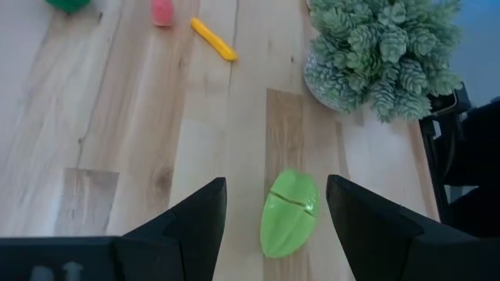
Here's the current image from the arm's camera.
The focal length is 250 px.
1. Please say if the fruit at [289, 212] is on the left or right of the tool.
right
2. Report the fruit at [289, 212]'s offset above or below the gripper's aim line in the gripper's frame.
7.2 cm down
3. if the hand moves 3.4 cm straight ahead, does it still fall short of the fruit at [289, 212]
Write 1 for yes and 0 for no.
1
